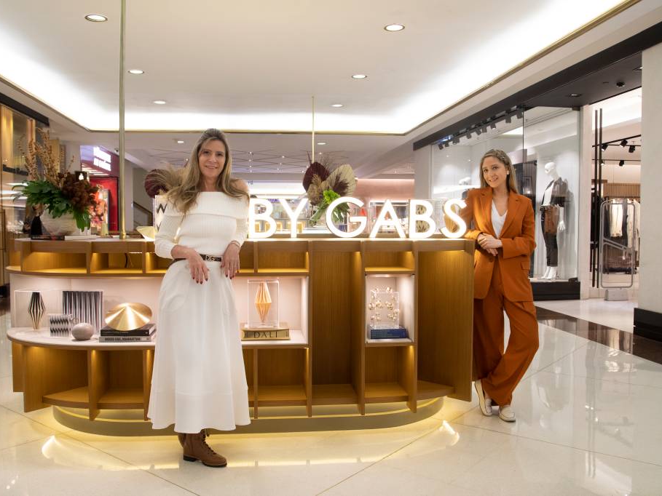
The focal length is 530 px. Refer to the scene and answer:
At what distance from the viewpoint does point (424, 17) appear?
5.66 m

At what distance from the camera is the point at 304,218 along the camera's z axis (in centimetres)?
396

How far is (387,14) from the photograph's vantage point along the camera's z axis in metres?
5.60

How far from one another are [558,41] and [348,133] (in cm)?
603

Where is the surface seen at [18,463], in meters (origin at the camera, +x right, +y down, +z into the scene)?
(-1.62, 1.12, 2.74)

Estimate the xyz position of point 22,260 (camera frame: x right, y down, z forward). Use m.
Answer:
(-1.85, 0.08, 3.17)

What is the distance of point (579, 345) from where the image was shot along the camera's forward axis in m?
5.47

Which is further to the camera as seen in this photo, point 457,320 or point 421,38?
point 421,38

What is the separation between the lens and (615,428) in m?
3.22

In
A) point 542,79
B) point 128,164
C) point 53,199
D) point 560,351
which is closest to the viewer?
point 53,199

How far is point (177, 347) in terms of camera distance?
8.51 feet

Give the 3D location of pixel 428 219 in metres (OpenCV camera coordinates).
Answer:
(0.61, -0.18, 3.34)

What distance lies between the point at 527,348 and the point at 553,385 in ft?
3.49

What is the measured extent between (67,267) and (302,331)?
1602 mm

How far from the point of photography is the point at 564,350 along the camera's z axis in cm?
528

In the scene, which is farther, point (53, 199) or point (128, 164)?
point (128, 164)

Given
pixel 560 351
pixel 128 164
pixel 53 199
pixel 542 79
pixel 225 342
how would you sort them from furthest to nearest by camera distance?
1. pixel 128 164
2. pixel 542 79
3. pixel 560 351
4. pixel 53 199
5. pixel 225 342

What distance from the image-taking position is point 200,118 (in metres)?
10.9

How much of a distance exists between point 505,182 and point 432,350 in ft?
4.04

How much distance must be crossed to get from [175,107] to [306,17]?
4.99 metres

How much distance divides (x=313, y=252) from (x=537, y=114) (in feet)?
24.4

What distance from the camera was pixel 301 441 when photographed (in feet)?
10.0

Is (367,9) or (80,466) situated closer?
(80,466)
